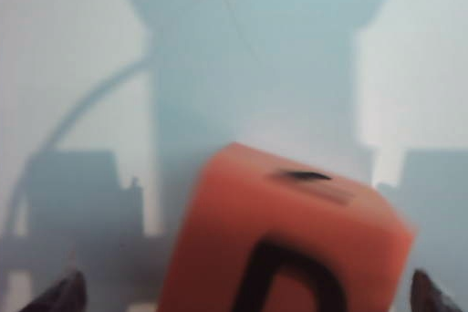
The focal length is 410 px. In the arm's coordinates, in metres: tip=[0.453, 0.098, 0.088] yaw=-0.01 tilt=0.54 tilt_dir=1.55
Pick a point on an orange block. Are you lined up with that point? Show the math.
Orange block: at (291, 251)
Where the gripper would land: (246, 279)
Gap right in the image ≈ 0.011 m
Gap up in the image ≈ 0.008 m
Image right, in the arm's axes = (cos(yaw), sin(yaw)) = (cos(-0.01), sin(-0.01)) = (1.000, -0.010)
Image up, in the arm's axes = (-sin(yaw), cos(yaw)) = (0.010, 1.000)
Move = gap right * image right + gap up * image up = 0.011 * (1.000, -0.010) + 0.008 * (0.010, 1.000) = (0.011, 0.008) m
Target = tip + move = (0.453, 0.098) + (0.011, 0.008) = (0.464, 0.106) m
Distance to move = sqrt(0.011^2 + 0.008^2) = 0.014 m
Lined up (within 0.02 m)? 0.014 < 0.02, so yes
